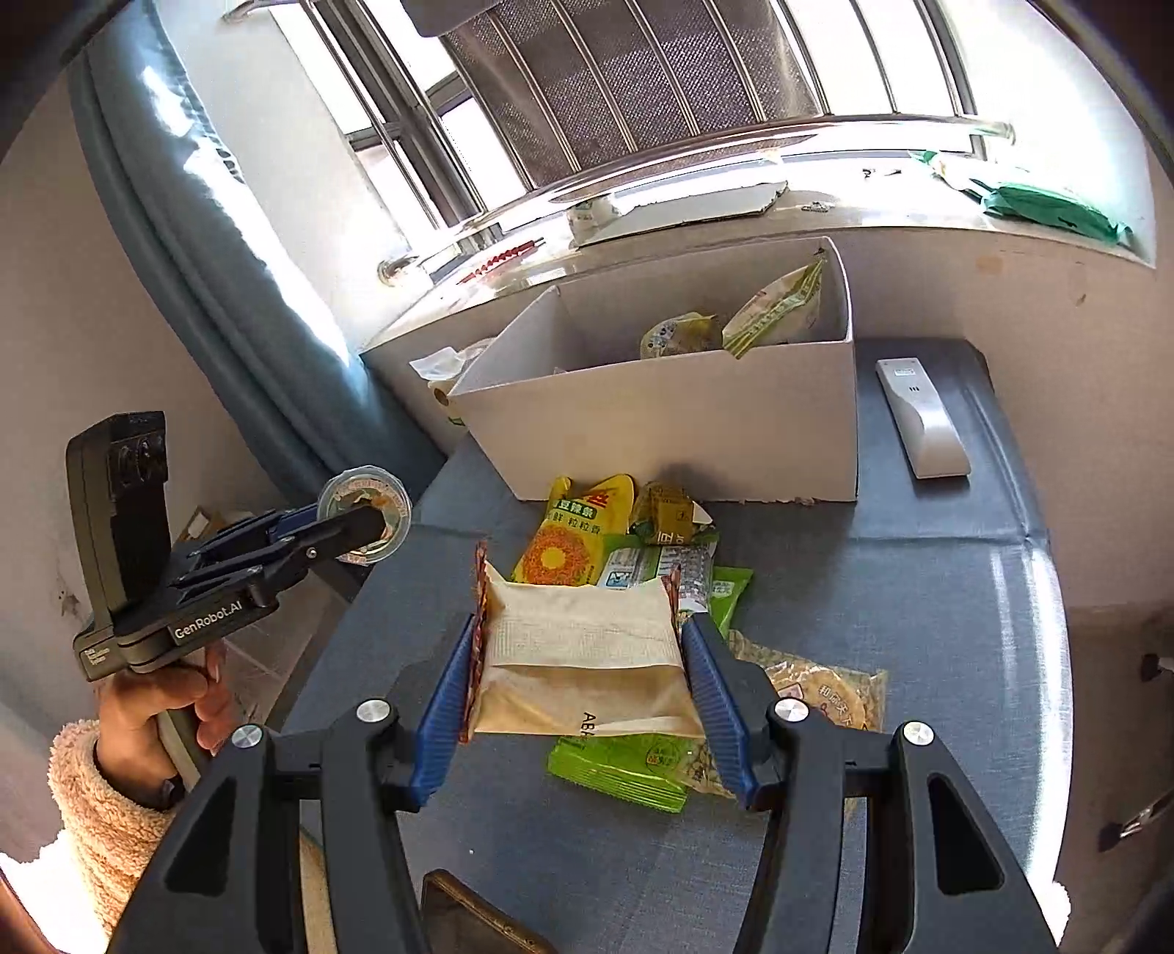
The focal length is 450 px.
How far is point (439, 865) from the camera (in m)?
0.199
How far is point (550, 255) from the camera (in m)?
0.604
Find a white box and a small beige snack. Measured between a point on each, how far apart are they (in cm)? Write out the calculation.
White box: at (560, 395), depth ~ 29.1 cm
Small beige snack: at (577, 660), depth ~ 10.7 cm
Difference in the image plane ~ 11.2 cm
Depth difference = 29.1 - 10.7 = 18.4 cm
Distance = sqrt(difference in the image plane**2 + depth difference**2) = sqrt(11.2**2 + 18.4**2) = 21.5 cm
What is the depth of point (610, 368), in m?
0.260
